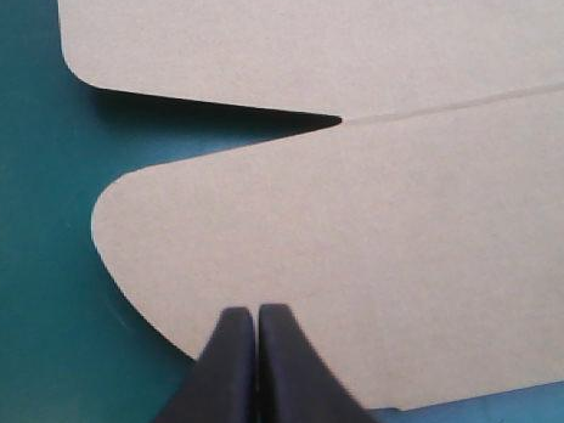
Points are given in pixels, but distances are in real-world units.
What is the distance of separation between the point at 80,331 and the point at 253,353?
0.135 metres

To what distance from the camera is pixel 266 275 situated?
208mm

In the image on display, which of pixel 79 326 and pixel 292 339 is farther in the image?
pixel 79 326

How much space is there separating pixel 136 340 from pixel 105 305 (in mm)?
18

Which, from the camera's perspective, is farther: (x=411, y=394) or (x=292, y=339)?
(x=411, y=394)

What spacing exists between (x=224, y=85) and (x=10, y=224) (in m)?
0.098

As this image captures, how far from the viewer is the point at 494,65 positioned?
239mm

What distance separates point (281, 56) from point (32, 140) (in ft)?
0.344

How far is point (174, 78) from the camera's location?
9.27 inches

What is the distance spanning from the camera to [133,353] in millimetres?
211

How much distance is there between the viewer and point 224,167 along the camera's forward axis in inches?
8.67

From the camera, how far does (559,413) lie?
205 millimetres

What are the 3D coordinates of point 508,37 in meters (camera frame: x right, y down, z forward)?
(0.089, -0.069, 0.243)

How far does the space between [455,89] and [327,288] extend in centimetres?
9.4

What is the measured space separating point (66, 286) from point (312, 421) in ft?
0.533

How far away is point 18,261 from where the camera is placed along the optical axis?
0.724 feet

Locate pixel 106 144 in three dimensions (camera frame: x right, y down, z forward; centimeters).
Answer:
(-6.9, -2.7, 23.4)

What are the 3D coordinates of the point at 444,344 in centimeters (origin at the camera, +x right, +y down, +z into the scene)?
(5.3, 4.4, 20.4)

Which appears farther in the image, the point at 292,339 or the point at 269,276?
the point at 269,276

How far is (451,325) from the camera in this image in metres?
0.206

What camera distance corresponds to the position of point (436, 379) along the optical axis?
0.201m
